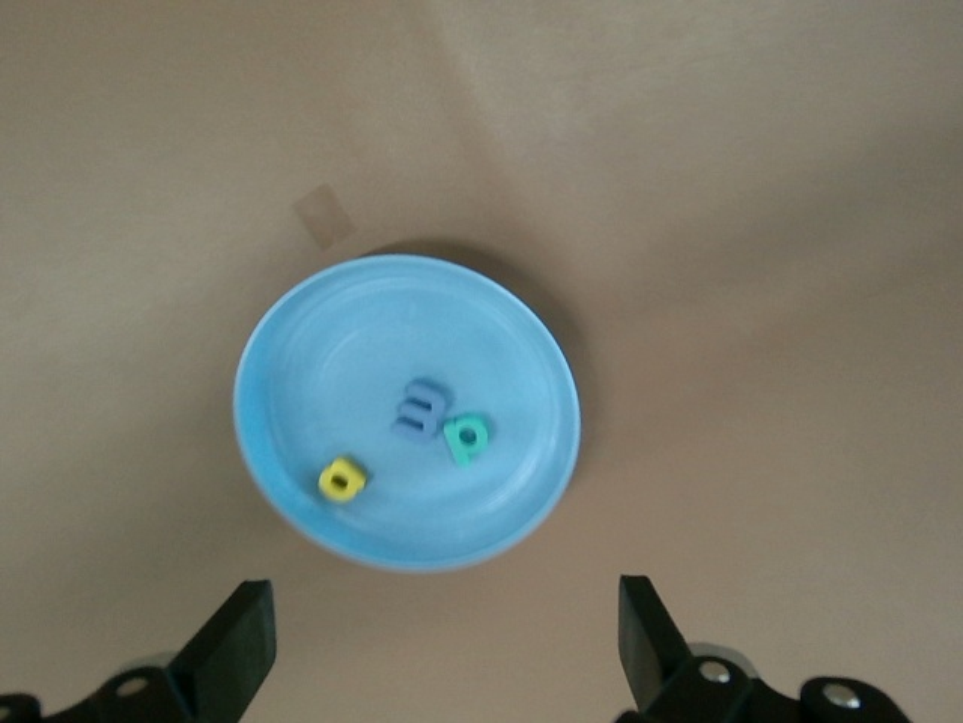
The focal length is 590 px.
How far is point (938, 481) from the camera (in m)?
0.364
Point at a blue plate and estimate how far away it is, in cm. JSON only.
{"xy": [376, 324], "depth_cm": 33.2}
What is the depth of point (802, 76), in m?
0.287
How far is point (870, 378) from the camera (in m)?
0.342
